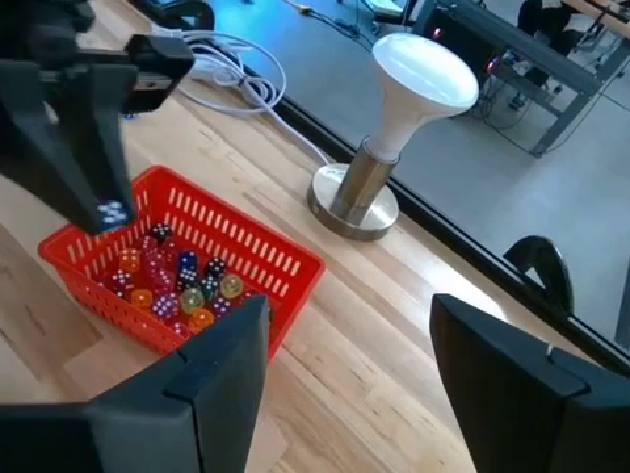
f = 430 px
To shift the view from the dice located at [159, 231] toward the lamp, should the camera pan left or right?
right
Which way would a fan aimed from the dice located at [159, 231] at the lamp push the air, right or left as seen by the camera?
right
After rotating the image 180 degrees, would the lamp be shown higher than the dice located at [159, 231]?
no
